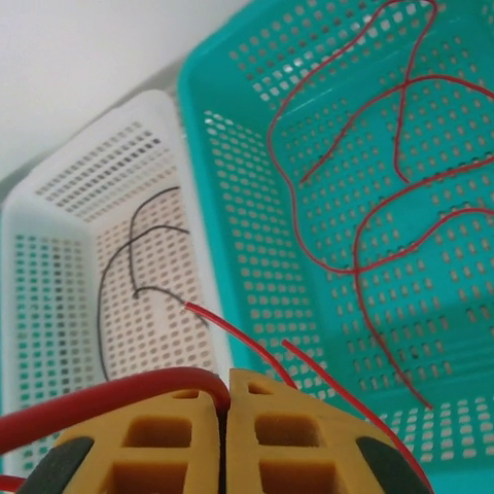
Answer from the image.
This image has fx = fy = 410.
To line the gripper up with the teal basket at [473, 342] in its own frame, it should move 17 cm to the right and 12 cm down.
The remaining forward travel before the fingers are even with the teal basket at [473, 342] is 16 cm.
